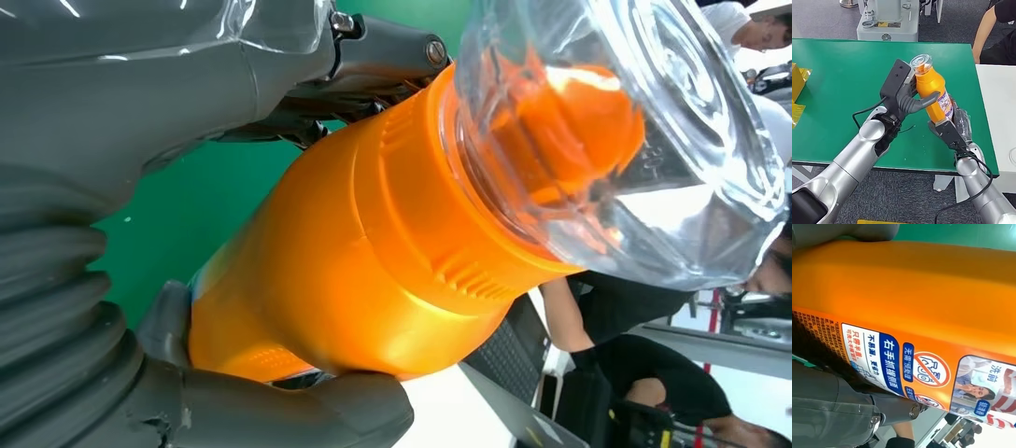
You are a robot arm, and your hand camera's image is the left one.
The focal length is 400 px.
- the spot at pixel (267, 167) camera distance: 17.9 inches
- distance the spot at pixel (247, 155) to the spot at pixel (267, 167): 1.1 inches
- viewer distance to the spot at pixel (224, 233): 15.9 inches
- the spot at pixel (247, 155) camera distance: 17.1 inches
